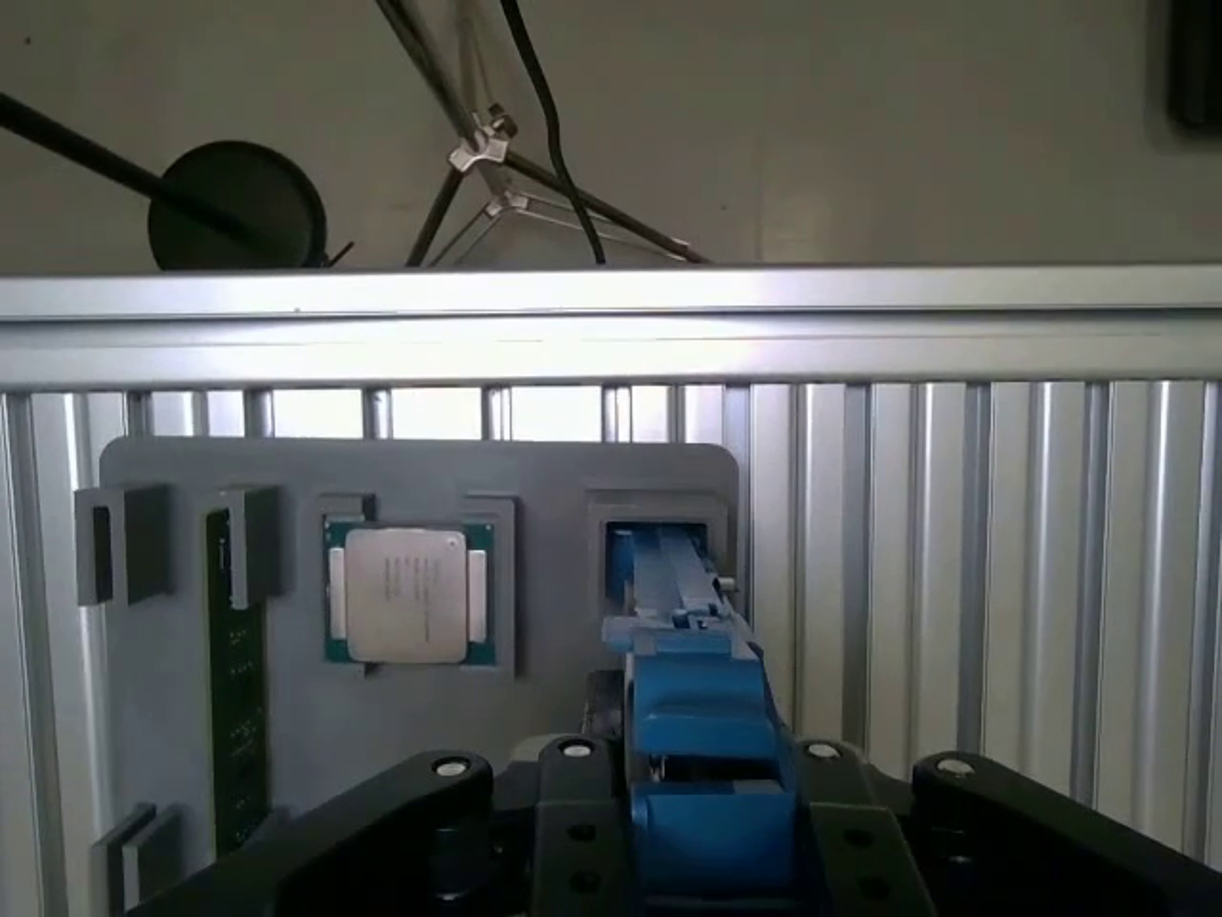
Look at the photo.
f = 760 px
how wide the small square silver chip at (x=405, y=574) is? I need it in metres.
About 0.037 metres
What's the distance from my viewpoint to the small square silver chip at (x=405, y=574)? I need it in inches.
About 9.2 inches
